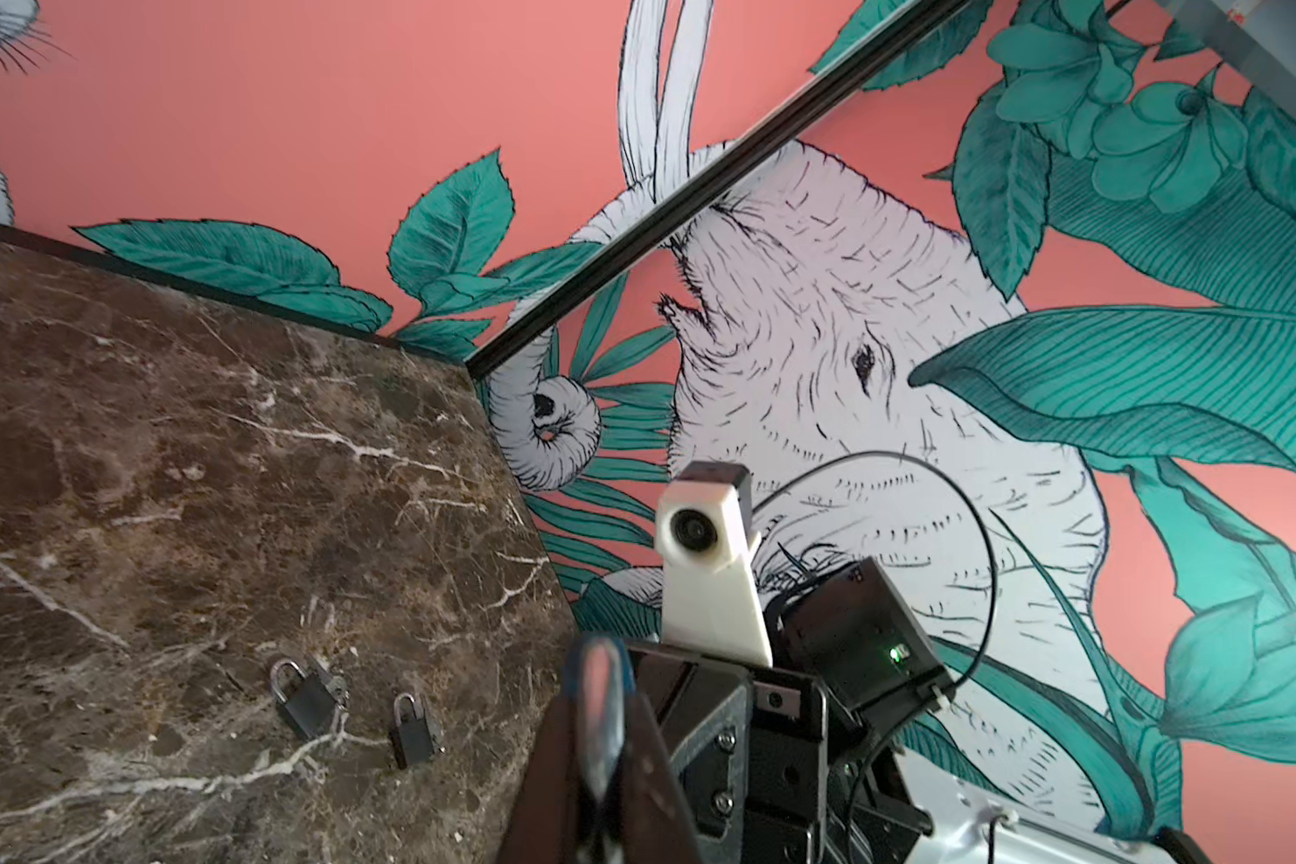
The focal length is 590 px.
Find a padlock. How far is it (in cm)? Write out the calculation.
Location: (310, 707)
Edge pixels: (269, 673), (332, 725)
Size in pixels = √((332 − 269)² + (725 − 673)²) = 82 px
True size ≈ 5.6 cm
Distance = focal length × true size ÷ size in pixels = 590 × 5.6 ÷ 82 = 40.3 cm
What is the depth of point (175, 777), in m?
0.331
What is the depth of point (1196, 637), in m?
0.587
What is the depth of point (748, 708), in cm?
23.7
